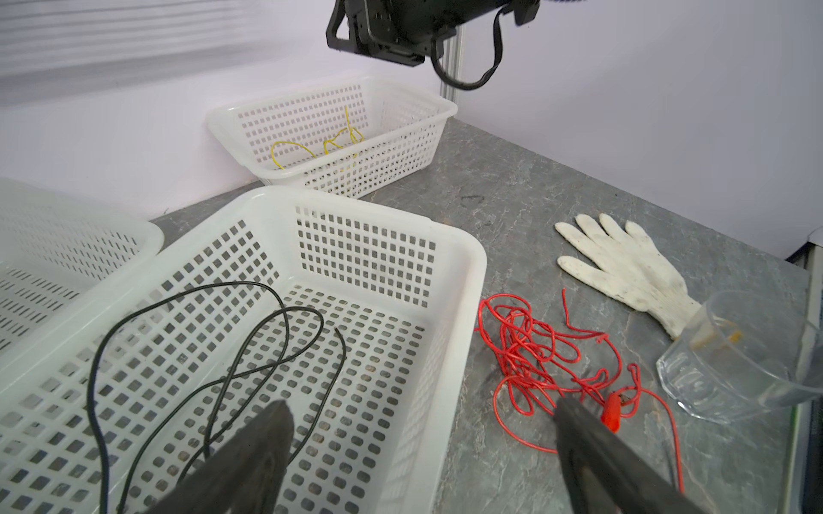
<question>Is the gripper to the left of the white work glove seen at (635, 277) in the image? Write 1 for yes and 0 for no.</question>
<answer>1</answer>
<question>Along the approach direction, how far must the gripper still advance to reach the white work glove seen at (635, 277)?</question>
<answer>approximately 253 mm</answer>
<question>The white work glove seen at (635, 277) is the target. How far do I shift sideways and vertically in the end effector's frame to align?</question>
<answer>right: 284 mm; down: 104 mm</answer>
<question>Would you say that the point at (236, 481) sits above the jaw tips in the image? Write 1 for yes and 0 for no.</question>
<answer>0</answer>
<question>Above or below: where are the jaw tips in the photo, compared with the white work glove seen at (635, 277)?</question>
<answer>below</answer>
